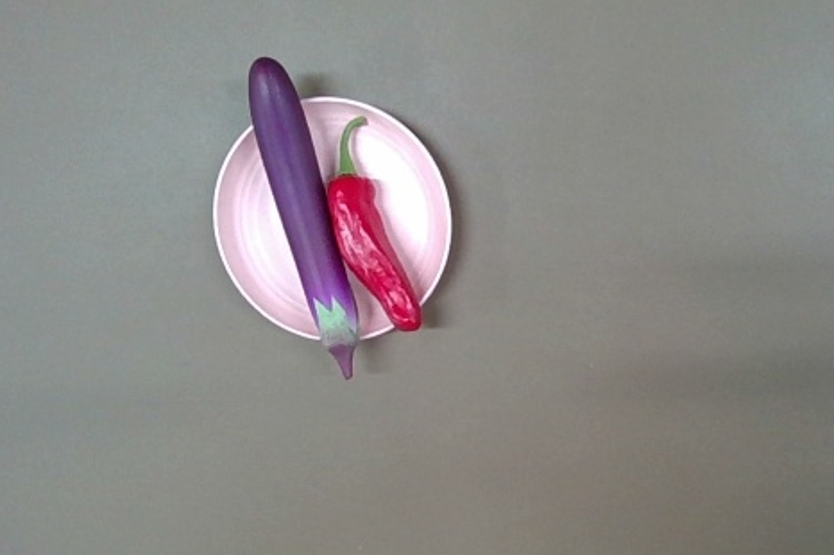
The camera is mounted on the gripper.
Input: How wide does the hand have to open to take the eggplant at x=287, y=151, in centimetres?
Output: Looks like 4 cm.
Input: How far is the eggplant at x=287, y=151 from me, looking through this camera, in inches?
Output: The depth is 20 in.
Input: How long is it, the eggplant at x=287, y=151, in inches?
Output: close to 10 in
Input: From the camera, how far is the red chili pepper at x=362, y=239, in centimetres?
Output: About 54 cm from the camera.
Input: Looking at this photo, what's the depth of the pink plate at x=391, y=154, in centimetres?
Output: 57 cm from the camera.
